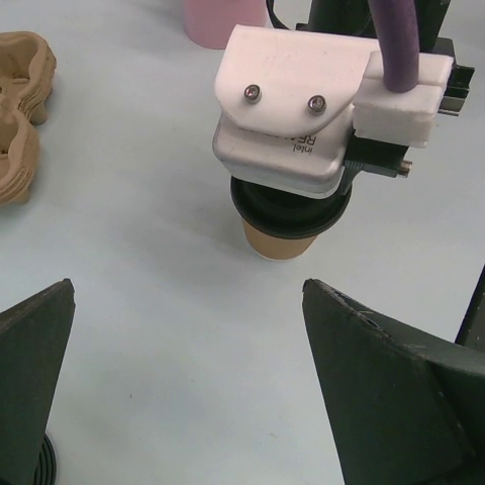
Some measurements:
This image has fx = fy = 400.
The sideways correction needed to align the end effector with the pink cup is 1.0 inches to the right.
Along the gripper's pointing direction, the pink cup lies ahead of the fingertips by 15.9 inches.
